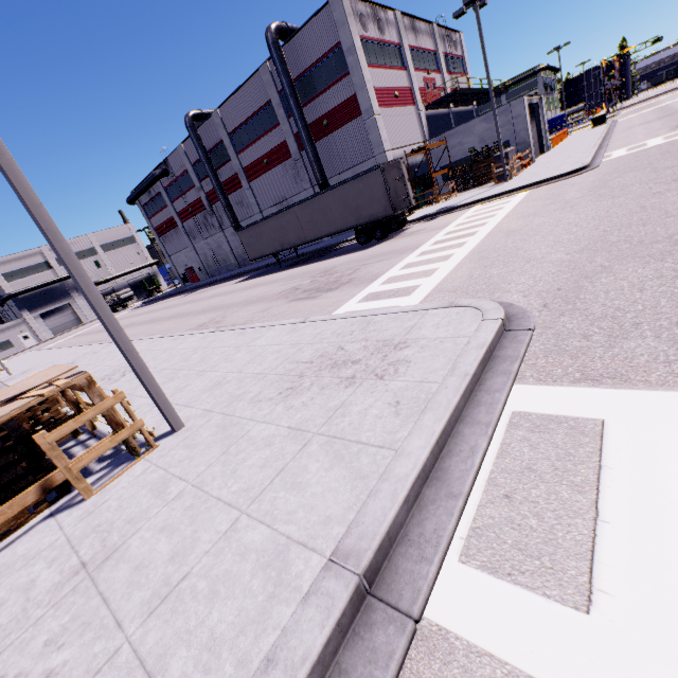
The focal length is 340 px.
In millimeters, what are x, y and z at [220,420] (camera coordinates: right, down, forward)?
(-2017, 1384, 5789)

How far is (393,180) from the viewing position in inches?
751

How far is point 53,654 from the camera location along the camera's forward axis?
2.89 metres

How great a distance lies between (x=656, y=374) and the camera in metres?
3.61

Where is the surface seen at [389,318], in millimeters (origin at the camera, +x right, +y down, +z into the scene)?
(1082, -444, 7289)

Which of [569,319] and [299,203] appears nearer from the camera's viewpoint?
[569,319]

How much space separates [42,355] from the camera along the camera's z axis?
31703 millimetres

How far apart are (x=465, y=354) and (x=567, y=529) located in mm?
2539

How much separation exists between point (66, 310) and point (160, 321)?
181 ft

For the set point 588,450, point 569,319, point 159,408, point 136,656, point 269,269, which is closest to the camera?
point 136,656

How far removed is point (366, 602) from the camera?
2.55 metres

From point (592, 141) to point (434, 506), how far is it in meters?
34.2

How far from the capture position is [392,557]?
2787 millimetres

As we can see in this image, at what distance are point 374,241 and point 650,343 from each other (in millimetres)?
18912

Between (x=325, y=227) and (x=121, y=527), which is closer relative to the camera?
(x=121, y=527)

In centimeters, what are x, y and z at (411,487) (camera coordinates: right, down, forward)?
(67, 137, 313)

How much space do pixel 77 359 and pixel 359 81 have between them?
2629 centimetres

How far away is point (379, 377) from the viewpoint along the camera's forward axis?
202 inches

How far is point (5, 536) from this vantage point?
4.84m

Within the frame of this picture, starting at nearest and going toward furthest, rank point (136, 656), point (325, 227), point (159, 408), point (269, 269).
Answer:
point (136, 656), point (159, 408), point (325, 227), point (269, 269)

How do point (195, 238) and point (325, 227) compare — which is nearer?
point (325, 227)

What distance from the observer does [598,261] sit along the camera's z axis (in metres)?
6.73

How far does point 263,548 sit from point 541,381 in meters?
3.62
